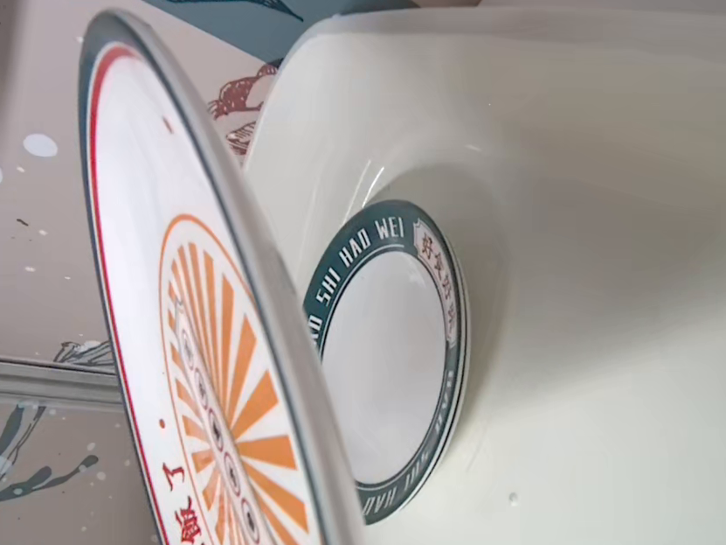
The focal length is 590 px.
How far is the sunburst plate at pixel column 232, row 423 away from the spot at column 141, row 424? [inches]

3.4 inches.

Estimate the distance between the camera and the sunburst plate at pixel column 232, row 423. [inches]

5.6 inches.

Distance between the spot at column 670, row 442 and the spot at column 481, row 488 please
[inches]

3.8 inches.

The spot at column 238, row 195 from the spot at column 626, row 541, distance? [inches]

7.8 inches.

The spot at column 429, row 307 — depth? [inches]

12.4 inches.

